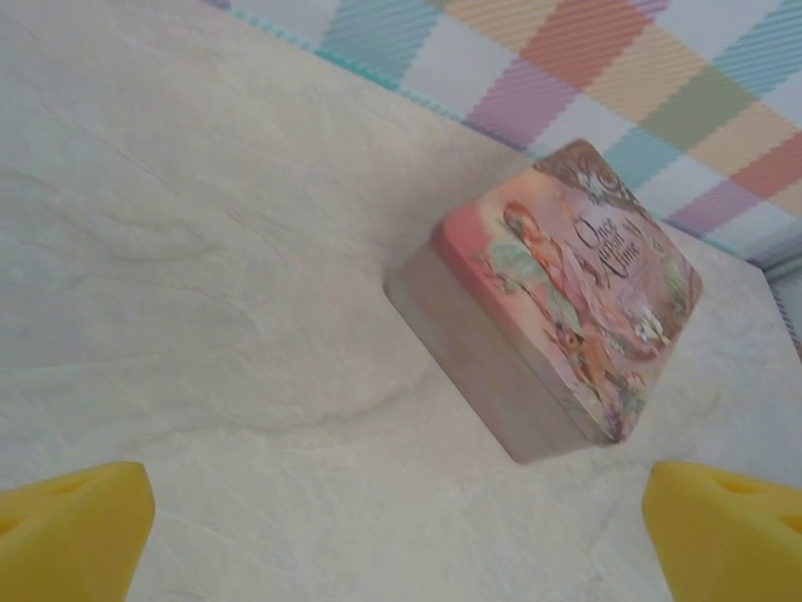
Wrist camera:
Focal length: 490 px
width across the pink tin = 17.6 cm
